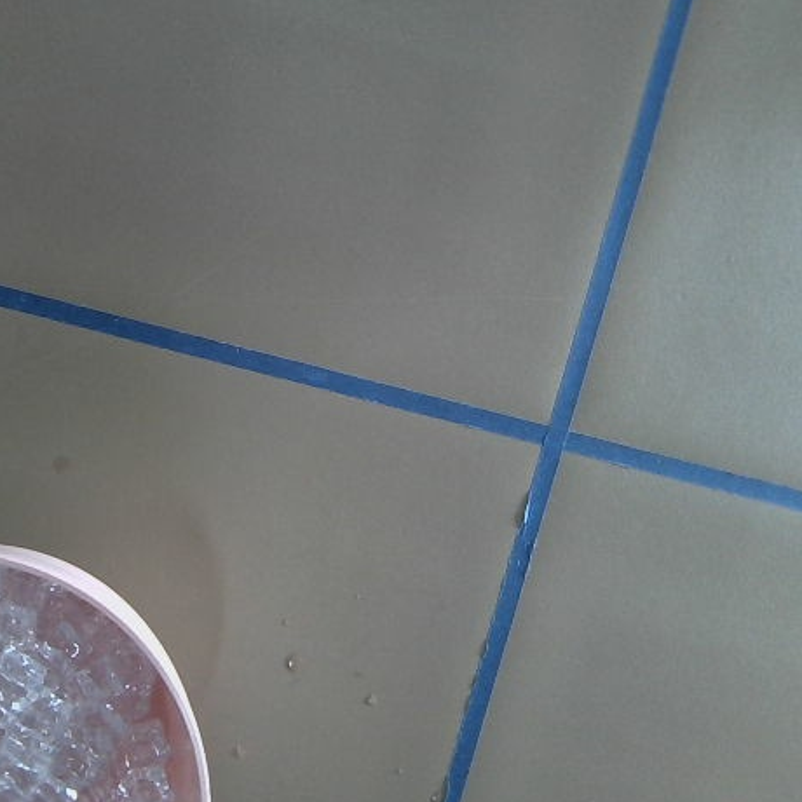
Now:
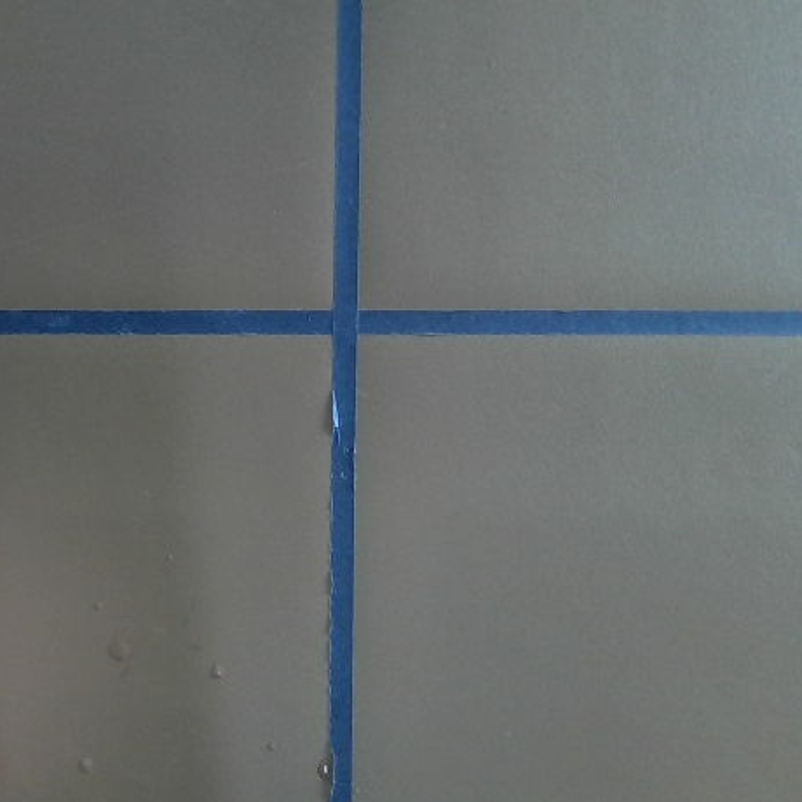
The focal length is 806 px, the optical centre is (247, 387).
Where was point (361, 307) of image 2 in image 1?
[572, 429]
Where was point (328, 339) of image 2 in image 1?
[538, 448]
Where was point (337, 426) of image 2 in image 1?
[525, 521]
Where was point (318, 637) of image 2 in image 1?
[462, 690]
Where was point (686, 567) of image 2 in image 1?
[768, 700]
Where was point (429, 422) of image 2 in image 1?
[601, 537]
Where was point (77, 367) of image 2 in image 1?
[322, 419]
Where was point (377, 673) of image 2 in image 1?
[502, 730]
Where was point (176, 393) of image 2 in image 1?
[400, 461]
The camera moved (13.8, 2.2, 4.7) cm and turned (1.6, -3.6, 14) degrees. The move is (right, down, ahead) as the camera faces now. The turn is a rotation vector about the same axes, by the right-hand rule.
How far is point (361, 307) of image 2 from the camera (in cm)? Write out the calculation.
Same point in image 1: (572, 429)
Lens distortion: small
Corrected for the turn = (572, 429) rotated by (-1.6, 3.6, -14) degrees = (635, 364)
Shift in x = 635 − 361 = 274 px
Pixels from centre = 635 − 247 = 388 px
Depth = (focal length × move right − pixels from centre × move ahead) / shift = (806 × 13.8 − 388 × 4.7) / 274 = (11122.8 − 1823.6) / 274 = 9299.2 / 274 = 33.9 cm
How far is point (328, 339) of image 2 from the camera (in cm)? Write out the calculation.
Same point in image 1: (538, 448)
Lens distortion: small
Corrected for the turn = (538, 448) rotated by (-1.6, 3.6, -14) degrees = (606, 392)
Shift in x = 606 − 328 = 278 px
Pixels from centre = 606 − 247 = 359 px
Depth = (focal length × move right − pixels from centre × move ahead) / shift = (806 × 13.8 − 359 × 4.7) / 278 = (11122.8 − 1687.3) / 278 = 9435.5 / 278 = 33.9 cm
